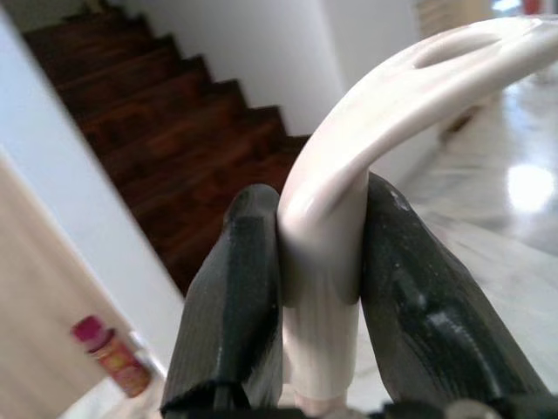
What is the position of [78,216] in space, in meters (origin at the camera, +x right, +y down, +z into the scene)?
(-0.464, 0.029, 0.801)

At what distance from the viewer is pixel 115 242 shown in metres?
0.834

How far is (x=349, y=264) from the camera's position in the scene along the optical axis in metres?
0.074

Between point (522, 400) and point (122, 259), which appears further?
point (122, 259)

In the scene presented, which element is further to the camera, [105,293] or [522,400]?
[105,293]

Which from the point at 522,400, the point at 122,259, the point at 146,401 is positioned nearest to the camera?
the point at 522,400

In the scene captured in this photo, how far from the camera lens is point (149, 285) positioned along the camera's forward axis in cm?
88.4

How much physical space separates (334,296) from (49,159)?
894mm

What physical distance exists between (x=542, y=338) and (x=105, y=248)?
1.086 metres

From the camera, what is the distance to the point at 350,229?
70 mm

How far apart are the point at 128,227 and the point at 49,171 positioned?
0.210 m

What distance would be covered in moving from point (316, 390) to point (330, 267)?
0.160 ft

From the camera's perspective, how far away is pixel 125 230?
0.843 metres

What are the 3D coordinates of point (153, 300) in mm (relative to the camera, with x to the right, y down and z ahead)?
(-324, 250, 897)

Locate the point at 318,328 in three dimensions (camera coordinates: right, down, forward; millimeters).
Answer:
(10, 31, 86)

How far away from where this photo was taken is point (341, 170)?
0.202ft

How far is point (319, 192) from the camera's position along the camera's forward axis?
0.064m

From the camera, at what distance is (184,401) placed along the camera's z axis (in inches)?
3.19

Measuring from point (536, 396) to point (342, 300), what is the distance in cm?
4.9

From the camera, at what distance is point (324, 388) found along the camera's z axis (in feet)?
0.331

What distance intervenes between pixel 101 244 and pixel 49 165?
21.2 centimetres

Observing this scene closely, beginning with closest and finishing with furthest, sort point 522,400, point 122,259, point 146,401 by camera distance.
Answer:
point 522,400
point 122,259
point 146,401
